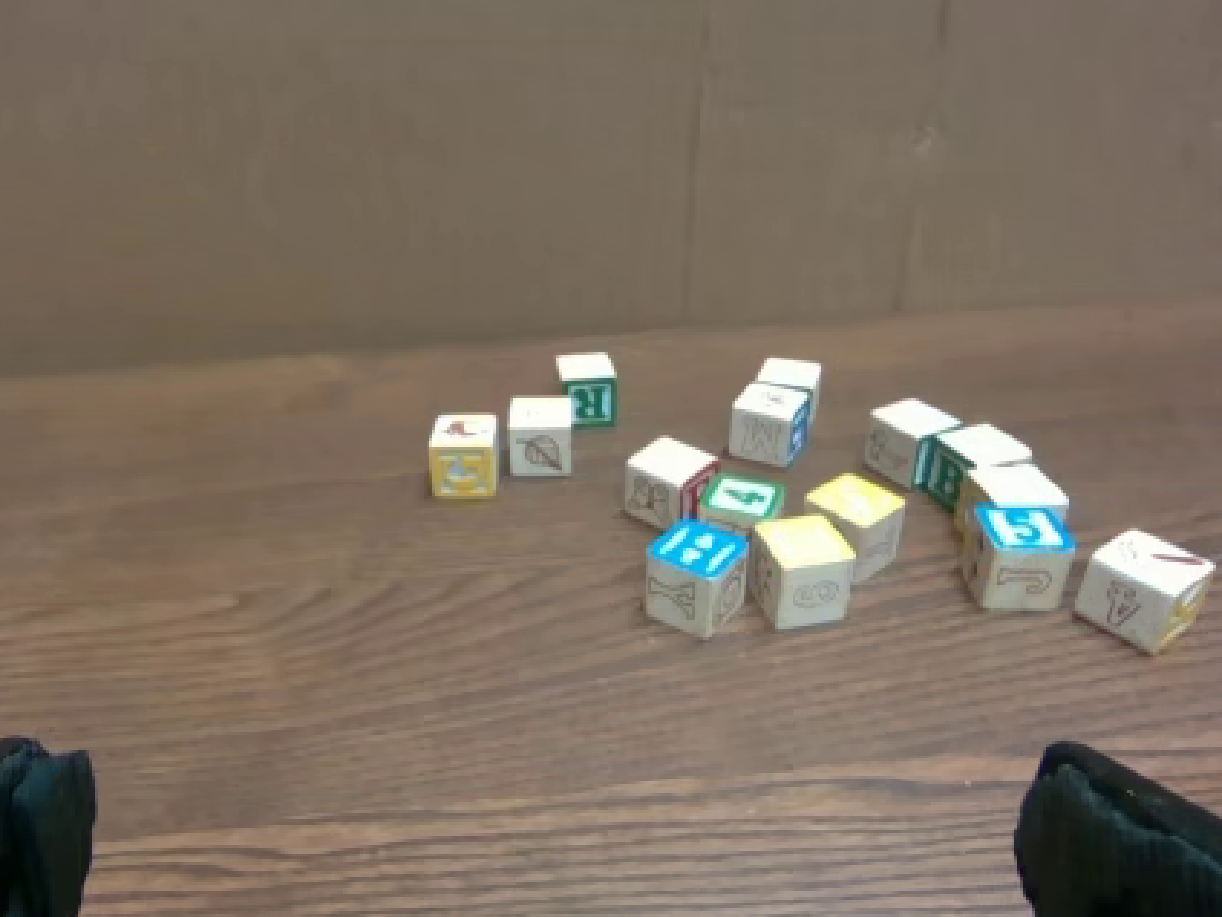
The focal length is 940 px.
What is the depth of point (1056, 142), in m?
0.592
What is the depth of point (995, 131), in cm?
58.7
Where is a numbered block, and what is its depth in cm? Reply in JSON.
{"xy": [799, 549], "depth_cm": 35.9}
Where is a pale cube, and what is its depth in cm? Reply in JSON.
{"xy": [866, 508], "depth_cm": 38.2}
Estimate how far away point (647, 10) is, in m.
0.541
